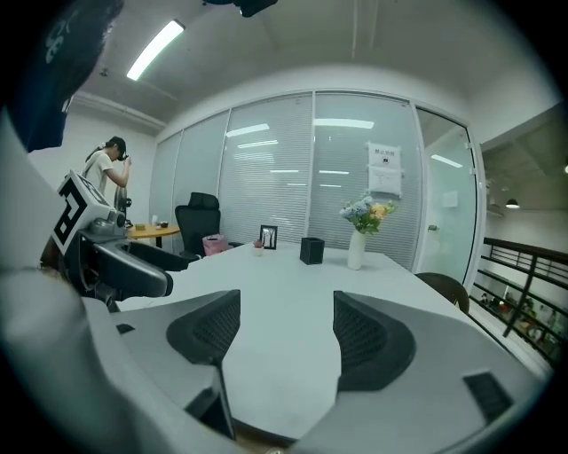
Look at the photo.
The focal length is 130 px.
The camera is separated from the surface at [303, 126] by 1173mm.
The camera sees the surface at [302, 343] at a depth of 201mm.
Behind the surface at [372, 333], at a greater camera distance, sits the surface at [309, 143], by 1124mm.
The estimated distance from the surface at [302, 343] to the surface at [305, 281] is 258mm.
